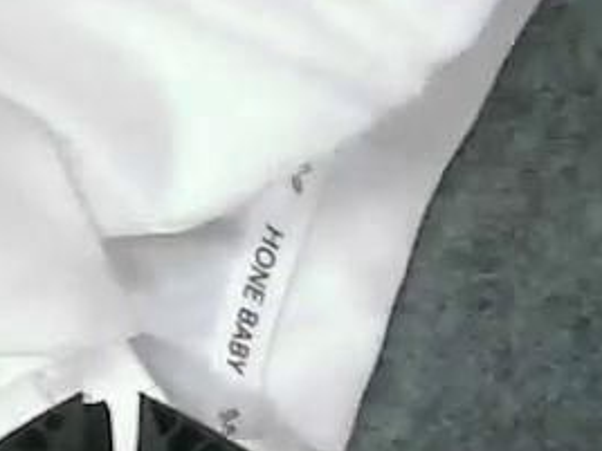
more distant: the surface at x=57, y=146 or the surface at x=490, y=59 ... the surface at x=490, y=59
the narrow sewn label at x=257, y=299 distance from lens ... 18.0cm
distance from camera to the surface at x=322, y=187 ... 17.3cm
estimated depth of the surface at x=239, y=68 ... 14.2cm
